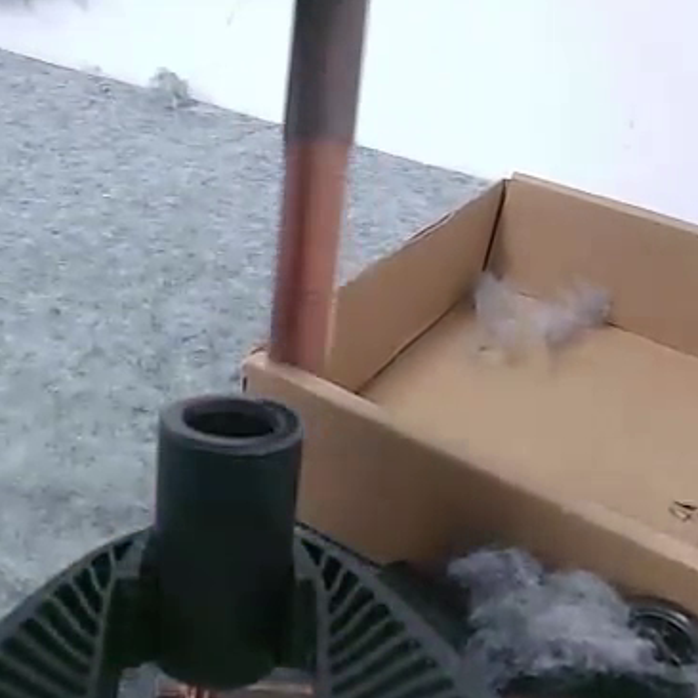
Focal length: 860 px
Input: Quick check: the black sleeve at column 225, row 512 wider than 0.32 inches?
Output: yes
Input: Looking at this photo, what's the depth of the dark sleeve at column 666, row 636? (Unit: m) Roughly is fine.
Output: around 0.15 metres
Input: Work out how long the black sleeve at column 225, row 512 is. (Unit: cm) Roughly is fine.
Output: around 4 centimetres
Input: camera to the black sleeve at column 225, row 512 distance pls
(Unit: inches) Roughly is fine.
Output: around 4 inches
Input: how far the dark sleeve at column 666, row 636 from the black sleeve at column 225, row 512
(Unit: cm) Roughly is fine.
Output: around 9 centimetres
